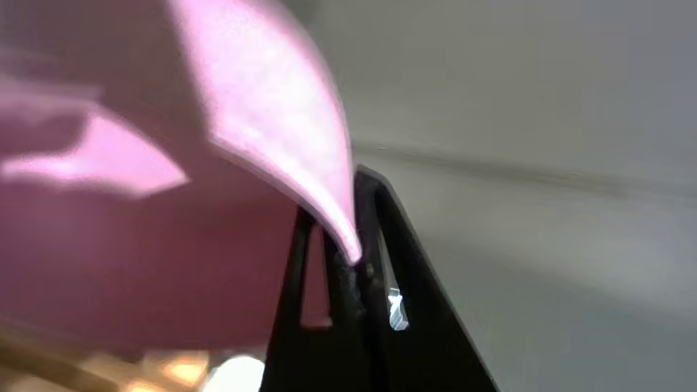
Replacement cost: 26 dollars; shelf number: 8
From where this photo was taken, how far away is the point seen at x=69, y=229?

16.0 centimeters

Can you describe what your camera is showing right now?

A black gripper reaches up from the bottom of the view, with the curved edge of something pink at its tips. The pink material fills much of the left side, with bright light and shadow across it. Behind it on the right is a plain, blurry grey surface, and there are some tan and bright white patches at the lower left.

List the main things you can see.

I can see a black gripper, a smooth pink item, a grey background surface, and some blurry tan and white patches.

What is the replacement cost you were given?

The replacement cost is 26 dollars.

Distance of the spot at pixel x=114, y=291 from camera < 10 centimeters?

no

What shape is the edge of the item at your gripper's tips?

Its edge is curved, sweeping down in an arc to the gripper's tips.

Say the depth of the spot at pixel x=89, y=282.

16.0 centimeters

